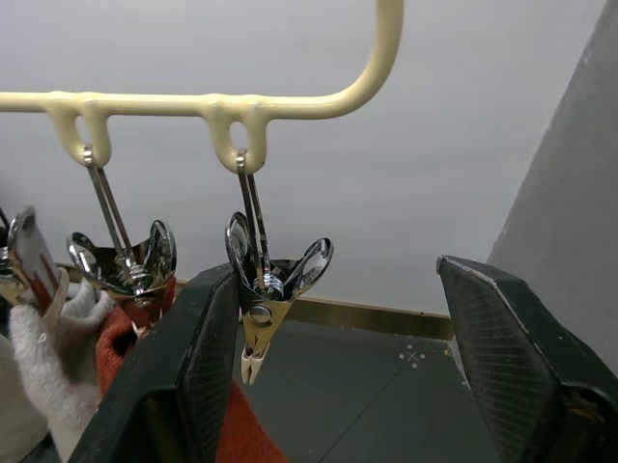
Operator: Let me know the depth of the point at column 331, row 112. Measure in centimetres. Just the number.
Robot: 11.3
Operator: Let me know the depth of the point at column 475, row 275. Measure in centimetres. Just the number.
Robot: 8.6
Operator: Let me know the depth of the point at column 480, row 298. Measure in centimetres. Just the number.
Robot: 8.1
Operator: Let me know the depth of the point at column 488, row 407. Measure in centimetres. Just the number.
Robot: 7.7
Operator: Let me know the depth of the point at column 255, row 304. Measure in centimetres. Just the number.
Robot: 11.2
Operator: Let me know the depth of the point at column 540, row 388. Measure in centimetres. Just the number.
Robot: 6.3
